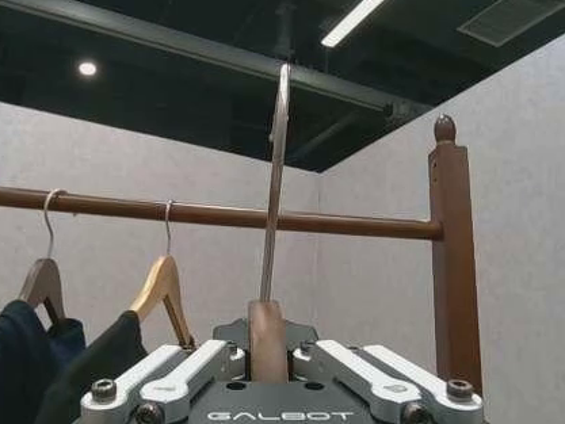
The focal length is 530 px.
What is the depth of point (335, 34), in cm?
384.5
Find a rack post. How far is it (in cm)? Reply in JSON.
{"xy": [454, 285], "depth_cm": 61.3}
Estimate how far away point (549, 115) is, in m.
1.50
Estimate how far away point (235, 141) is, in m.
6.12
